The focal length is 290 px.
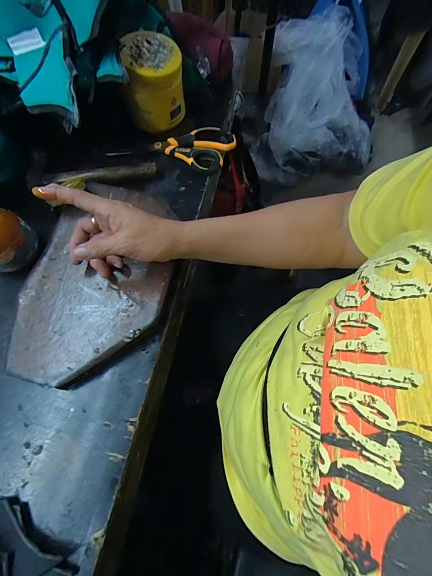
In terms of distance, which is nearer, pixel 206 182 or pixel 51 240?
pixel 51 240

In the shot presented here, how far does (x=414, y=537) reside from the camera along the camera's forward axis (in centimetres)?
14.7

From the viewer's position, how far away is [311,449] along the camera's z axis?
0.229 metres

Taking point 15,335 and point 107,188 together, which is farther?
point 107,188

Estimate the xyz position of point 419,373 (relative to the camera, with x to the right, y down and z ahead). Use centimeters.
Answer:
(11.9, 5.0, 16.9)

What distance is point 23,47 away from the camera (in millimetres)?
384

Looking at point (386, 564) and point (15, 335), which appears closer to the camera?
point (386, 564)

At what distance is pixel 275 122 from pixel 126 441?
4.579ft

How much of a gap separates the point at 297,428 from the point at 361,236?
205 millimetres

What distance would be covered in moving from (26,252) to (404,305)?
404 millimetres

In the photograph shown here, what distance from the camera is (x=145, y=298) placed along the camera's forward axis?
1.140ft

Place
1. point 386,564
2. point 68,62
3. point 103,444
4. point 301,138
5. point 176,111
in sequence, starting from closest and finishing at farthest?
1. point 386,564
2. point 103,444
3. point 68,62
4. point 176,111
5. point 301,138

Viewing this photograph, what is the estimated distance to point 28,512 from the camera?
28.1 centimetres

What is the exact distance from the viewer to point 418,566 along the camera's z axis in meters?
0.141

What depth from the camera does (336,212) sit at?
1.084ft

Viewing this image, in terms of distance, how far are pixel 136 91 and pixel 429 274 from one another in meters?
0.436

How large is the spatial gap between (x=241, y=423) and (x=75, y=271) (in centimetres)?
27.0

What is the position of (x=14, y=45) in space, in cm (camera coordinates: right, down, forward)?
(-26.8, -32.2, 38.3)

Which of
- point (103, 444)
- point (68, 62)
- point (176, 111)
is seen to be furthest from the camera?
point (176, 111)

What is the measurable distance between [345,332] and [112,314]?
0.252 m

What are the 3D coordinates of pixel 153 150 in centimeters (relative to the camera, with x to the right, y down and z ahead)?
(-10.1, -21.9, 46.1)

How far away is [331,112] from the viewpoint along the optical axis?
126.0 cm

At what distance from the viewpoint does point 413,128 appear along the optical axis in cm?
140.7
